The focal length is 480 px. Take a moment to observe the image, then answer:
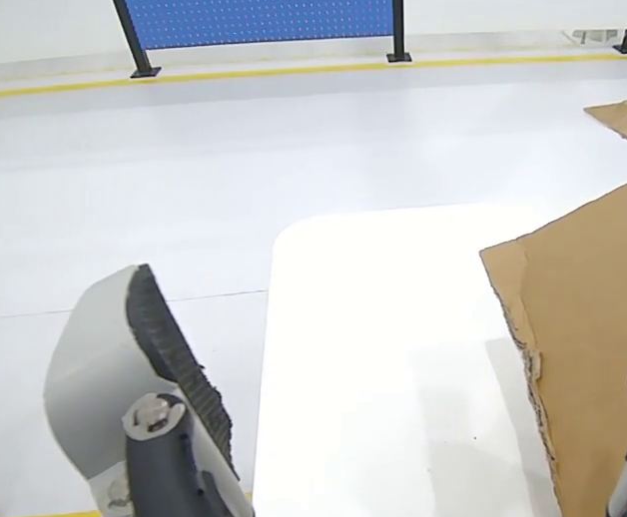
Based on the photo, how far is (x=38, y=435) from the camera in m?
1.24

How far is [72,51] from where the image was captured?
2844 millimetres

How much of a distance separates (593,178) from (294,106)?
4.643 feet

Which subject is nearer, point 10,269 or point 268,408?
point 268,408

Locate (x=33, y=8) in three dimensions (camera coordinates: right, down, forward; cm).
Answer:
(-140.7, -126.5, 271.8)

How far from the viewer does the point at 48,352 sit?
1.43 metres

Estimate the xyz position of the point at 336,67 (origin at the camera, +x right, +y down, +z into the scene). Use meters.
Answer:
(0.131, -1.063, 2.731)

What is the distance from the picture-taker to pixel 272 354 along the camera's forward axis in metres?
0.38

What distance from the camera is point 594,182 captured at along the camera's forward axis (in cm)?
167.3

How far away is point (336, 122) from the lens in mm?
2229

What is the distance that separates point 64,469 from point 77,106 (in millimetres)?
2005

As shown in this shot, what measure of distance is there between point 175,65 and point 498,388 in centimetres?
296.1

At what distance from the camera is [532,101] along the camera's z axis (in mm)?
2228

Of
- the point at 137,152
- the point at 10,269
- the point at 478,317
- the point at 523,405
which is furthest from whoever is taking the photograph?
the point at 137,152

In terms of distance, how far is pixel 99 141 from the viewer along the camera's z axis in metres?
2.32

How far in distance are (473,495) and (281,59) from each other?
2.90 metres

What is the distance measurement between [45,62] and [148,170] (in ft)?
4.36

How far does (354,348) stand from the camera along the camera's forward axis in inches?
14.82

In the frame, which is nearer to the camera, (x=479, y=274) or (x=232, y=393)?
(x=479, y=274)

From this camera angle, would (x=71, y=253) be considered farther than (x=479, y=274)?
Yes

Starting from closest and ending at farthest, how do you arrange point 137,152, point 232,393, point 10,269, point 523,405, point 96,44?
1. point 523,405
2. point 232,393
3. point 10,269
4. point 137,152
5. point 96,44

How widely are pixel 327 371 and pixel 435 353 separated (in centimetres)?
8.4

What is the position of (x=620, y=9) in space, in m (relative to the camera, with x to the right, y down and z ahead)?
(1.793, -1.502, 2.555)
